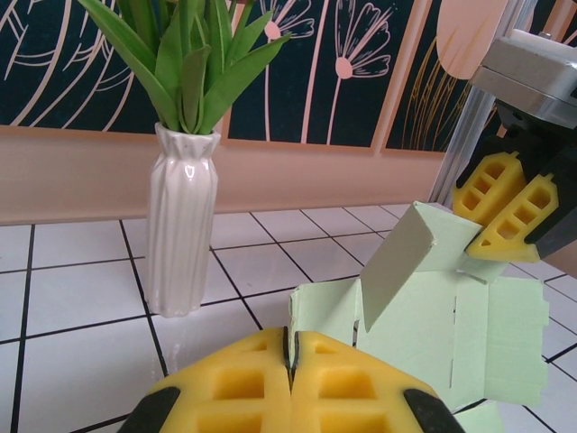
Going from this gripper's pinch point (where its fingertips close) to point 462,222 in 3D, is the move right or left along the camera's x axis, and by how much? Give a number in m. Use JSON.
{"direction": "right", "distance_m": 0.095}

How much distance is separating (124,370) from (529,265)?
2.175 feet

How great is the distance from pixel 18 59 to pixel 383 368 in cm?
50.2

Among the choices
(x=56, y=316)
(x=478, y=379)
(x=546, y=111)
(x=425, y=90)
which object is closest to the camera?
(x=546, y=111)

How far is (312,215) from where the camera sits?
0.640m

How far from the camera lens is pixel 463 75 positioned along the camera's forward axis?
76.0cm

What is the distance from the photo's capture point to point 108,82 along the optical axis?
447 millimetres

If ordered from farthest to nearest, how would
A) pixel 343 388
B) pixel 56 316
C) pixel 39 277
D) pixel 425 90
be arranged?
1. pixel 425 90
2. pixel 39 277
3. pixel 56 316
4. pixel 343 388

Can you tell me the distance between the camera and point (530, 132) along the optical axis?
0.673 feet

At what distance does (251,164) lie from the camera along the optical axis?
1.976 feet

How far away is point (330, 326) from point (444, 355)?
5.14 inches

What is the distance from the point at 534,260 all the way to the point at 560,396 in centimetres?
25.0

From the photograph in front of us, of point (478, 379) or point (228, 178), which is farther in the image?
point (228, 178)

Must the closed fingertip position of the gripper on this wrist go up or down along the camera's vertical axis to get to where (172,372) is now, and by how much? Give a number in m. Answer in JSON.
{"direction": "down", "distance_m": 0.094}

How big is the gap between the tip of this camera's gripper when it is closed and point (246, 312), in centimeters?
29.6

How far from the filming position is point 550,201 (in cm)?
18.9

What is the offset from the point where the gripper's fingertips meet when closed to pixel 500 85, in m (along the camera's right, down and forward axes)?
(0.094, -0.094, 0.064)

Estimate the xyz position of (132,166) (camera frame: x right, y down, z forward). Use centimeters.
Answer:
(-22.1, -7.4, 50.8)

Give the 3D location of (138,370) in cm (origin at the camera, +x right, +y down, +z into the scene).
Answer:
(-12.2, 12.4, 29.0)

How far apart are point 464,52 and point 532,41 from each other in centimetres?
69.1

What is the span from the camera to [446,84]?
2.452 ft

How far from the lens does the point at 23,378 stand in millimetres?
264

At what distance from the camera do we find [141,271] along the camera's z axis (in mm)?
403

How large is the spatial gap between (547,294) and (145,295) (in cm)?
58.2

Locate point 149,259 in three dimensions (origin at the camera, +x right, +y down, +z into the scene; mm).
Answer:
(-126, 37, 327)

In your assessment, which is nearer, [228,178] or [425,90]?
[228,178]
